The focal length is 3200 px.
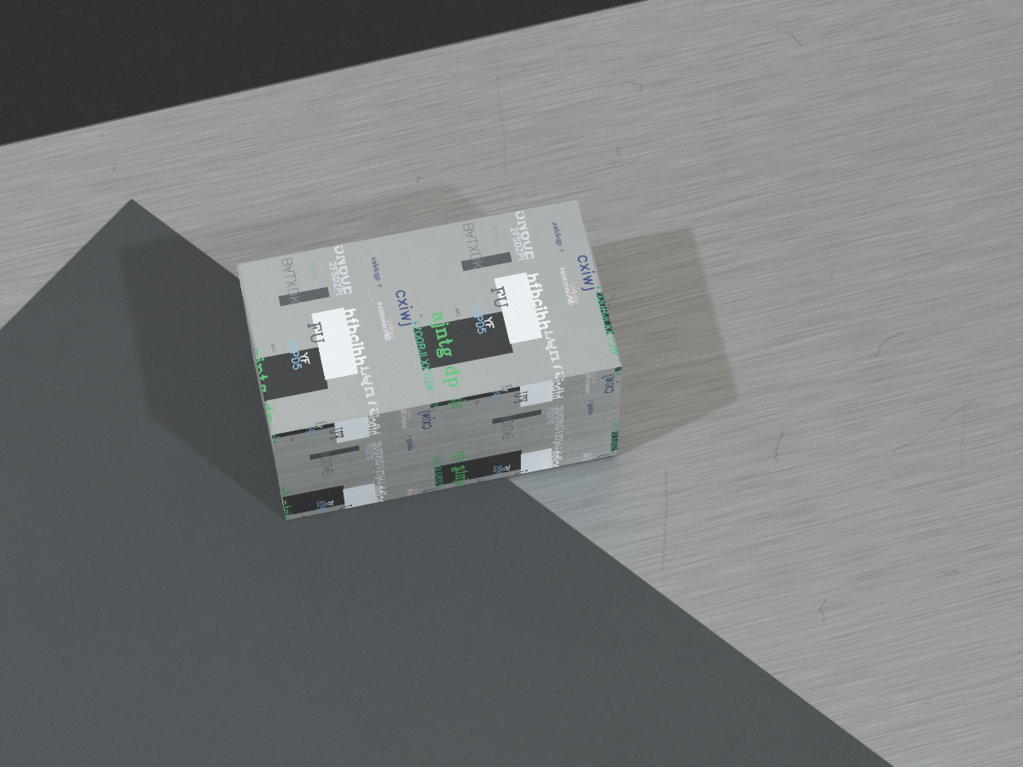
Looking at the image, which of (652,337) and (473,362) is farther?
(652,337)

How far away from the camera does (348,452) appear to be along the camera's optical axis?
3.683 ft

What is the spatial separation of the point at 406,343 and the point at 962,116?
262 millimetres

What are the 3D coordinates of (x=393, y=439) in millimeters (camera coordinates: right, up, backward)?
(-41, -20, -1121)

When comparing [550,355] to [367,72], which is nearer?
[550,355]

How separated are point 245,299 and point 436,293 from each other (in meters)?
0.07

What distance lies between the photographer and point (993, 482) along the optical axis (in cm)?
116.9

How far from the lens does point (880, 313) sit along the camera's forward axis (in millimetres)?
1200

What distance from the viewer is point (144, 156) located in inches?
48.52

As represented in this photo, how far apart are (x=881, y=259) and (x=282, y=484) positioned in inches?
9.76

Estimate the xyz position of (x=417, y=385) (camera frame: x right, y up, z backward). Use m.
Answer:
(-0.033, -0.001, -1.104)

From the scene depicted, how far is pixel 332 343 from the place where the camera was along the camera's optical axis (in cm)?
111.2

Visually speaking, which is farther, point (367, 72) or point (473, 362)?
point (367, 72)

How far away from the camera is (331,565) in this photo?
1.16m

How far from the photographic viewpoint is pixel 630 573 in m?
1.15

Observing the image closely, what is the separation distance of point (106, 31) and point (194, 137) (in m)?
1.04

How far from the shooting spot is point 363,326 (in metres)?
1.11
